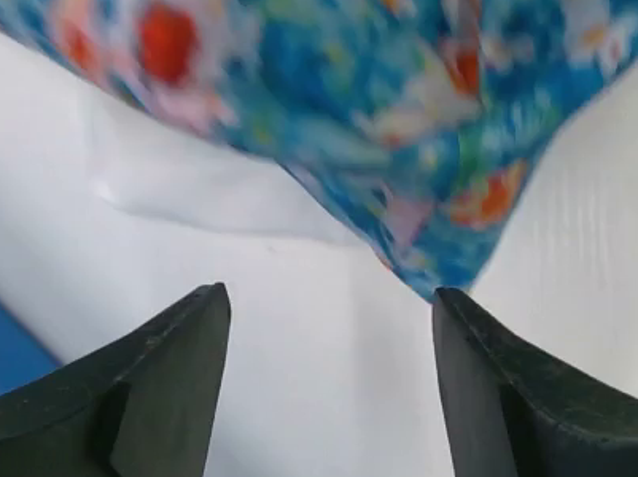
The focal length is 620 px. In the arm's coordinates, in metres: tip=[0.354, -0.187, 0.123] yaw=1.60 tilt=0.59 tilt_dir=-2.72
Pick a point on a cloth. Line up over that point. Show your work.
Cloth: at (417, 23)
Spot straight below the gripper: (403, 185)
Gap right in the image ≈ 0.010 m
Gap up in the image ≈ 0.061 m
Image right, in the arm's axes = (cos(yaw), sin(yaw)) = (cos(1.60), sin(1.60)) = (-0.029, 1.000)
Image up, in the arm's axes = (-sin(yaw), cos(yaw)) = (-1.000, -0.029)
Move = gap right * image right + gap up * image up = 0.010 * (-0.029, 1.000) + 0.061 * (-1.000, -0.029) = (-0.061, 0.008) m
Goal = tip + move = (0.354, -0.187) + (-0.061, 0.008) = (0.293, -0.179) m
Length of the move = sqrt((-0.061)^2 + 0.008^2) = 0.062 m
Lined up already (within 0.02 m)? 0.062 >= 0.02, so no
